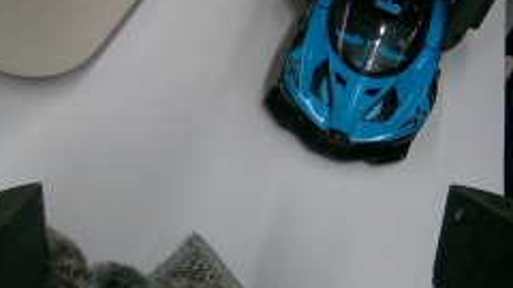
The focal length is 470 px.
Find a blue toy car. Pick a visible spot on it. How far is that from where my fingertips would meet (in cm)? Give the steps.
Where the fingertips would meet: pixel (240, 206), depth ~ 11.4 cm
Blue toy car: pixel (353, 94), depth ~ 19.7 cm
Forward = object depth - fingertip depth = 19.7 - 11.4 = 8.3 cm
Right of the fingertips ~ 5.5 cm
Down from the fingertips ~ -4.2 cm
Distance = sqrt(forward**2 + right**2 + down**2) = sqrt(8.3**2 + 5.5**2 + (-4.2)**2) = 10.8 cm
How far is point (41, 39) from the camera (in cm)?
18.2
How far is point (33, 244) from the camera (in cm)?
8.7
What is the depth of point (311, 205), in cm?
19.6
